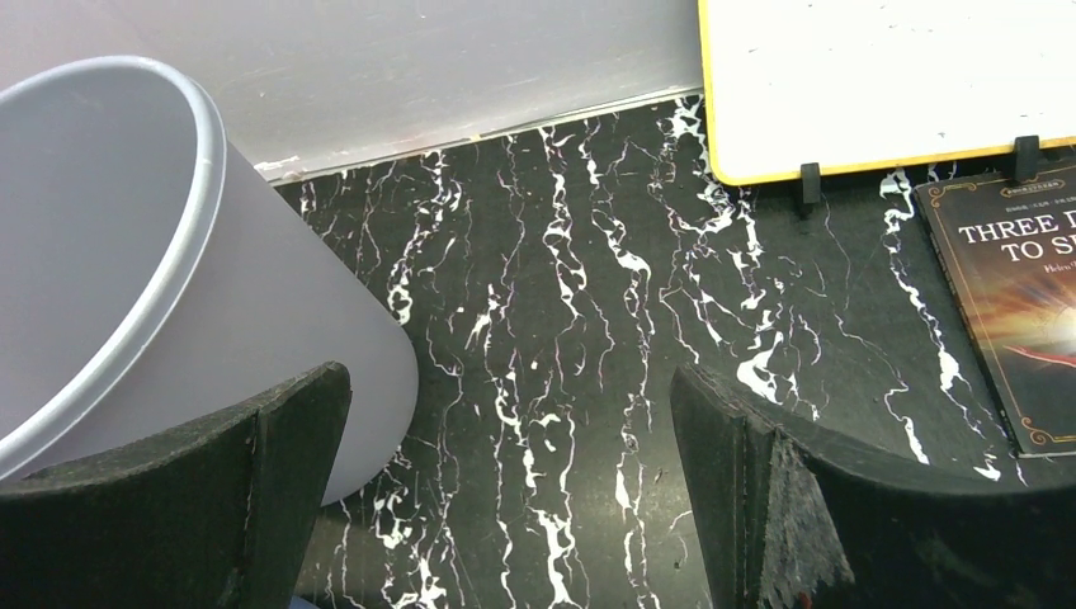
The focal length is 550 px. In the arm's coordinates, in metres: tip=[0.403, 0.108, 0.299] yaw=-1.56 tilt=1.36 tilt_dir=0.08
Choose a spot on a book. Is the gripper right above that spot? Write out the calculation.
Book: at (1003, 222)
Where the gripper would land: (631, 508)
Offset right in the picture ≈ 0.291 m
Offset up in the picture ≈ 0.183 m
Picture right, in the arm's axes = (cos(yaw), sin(yaw)) = (cos(-1.56), sin(-1.56)) = (0.011, -1.000)
Picture up, in the arm's axes = (-sin(yaw), cos(yaw)) = (1.000, 0.011)
Move = offset right * picture right + offset up * picture up = 0.291 * (0.011, -1.000) + 0.183 * (1.000, 0.011) = (0.186, -0.289) m
Target = tip + move = (0.403, 0.108) + (0.186, -0.289) = (0.589, -0.181) m
Length of the move = sqrt(0.186^2 + (-0.289)^2) = 0.344 m
Lined up (within 0.02 m)? 0.344 >= 0.02, so no
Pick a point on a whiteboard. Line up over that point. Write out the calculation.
Whiteboard: at (857, 85)
Where the gripper would land: (631, 508)
Offset right in the picture ≈ 0.207 m
Offset up in the picture ≈ 0.289 m
Picture right, in the arm's axes = (cos(yaw), sin(yaw)) = (cos(-1.56), sin(-1.56)) = (0.011, -1.000)
Picture up, in the arm's axes = (-sin(yaw), cos(yaw)) = (1.000, 0.011)
Move = offset right * picture right + offset up * picture up = 0.207 * (0.011, -1.000) + 0.289 * (1.000, 0.011) = (0.291, -0.204) m
Target = tip + move = (0.403, 0.108) + (0.291, -0.204) = (0.694, -0.096) m
Length of the move = sqrt(0.291^2 + (-0.204)^2) = 0.355 m
Already lined up (within 0.02 m)? 0.355 >= 0.02, so no
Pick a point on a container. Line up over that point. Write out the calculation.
Container: at (180, 297)
Where the gripper would land: (631, 508)
Offset right in the picture ≈ -0.148 m
Offset up in the picture ≈ 0.056 m
Picture right, in the arm's axes = (cos(yaw), sin(yaw)) = (cos(-1.56), sin(-1.56)) = (0.011, -1.000)
Picture up, in the arm's axes = (-sin(yaw), cos(yaw)) = (1.000, 0.011)
Move = offset right * picture right + offset up * picture up = -0.148 * (0.011, -1.000) + 0.056 * (1.000, 0.011) = (0.054, 0.149) m
Target = tip + move = (0.403, 0.108) + (0.054, 0.149) = (0.457, 0.257) m
Length of the move = sqrt(0.054^2 + 0.149^2) = 0.158 m
Already lined up (within 0.02 m)? 0.158 >= 0.02, so no
